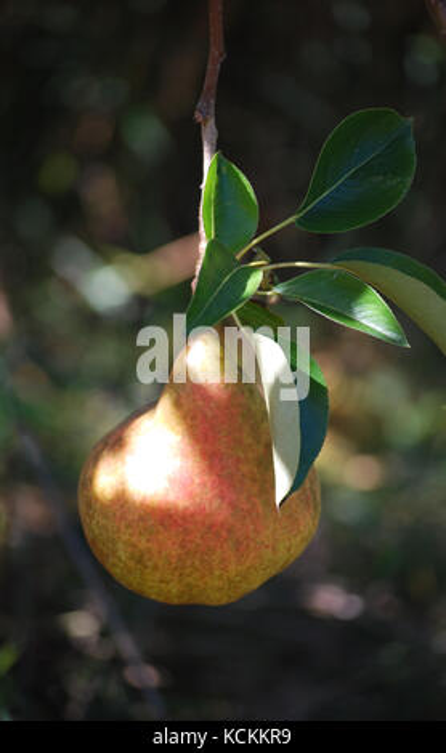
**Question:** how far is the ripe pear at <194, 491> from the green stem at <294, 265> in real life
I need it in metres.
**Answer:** 0.085 metres

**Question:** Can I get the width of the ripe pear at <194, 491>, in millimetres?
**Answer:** 83 millimetres

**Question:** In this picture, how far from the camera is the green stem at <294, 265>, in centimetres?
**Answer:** 44.8 centimetres

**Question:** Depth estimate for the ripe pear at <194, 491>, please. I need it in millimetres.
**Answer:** 458 millimetres

